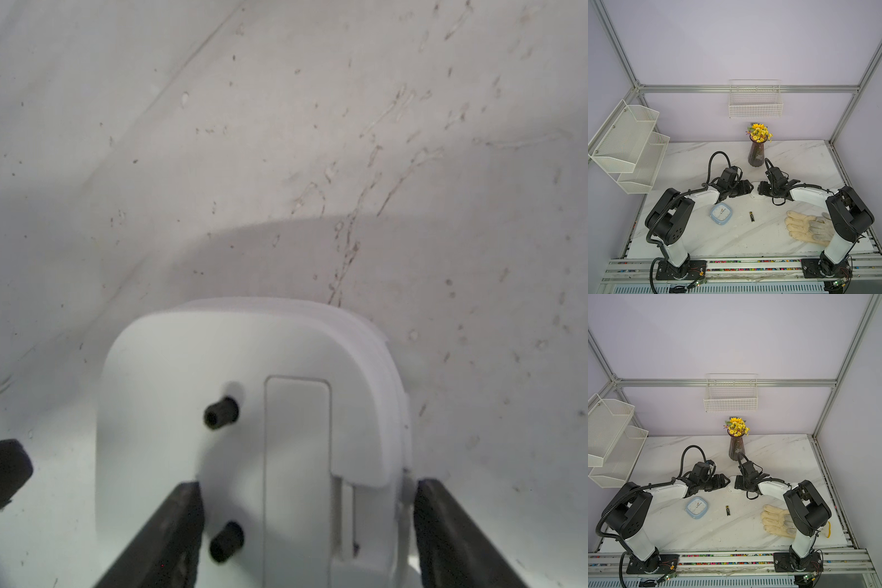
Input: Can you tell me the distance from the gripper's fingers to the long rectangular battery cover at x=298, y=452?
Output: About 1.4 cm straight-line.
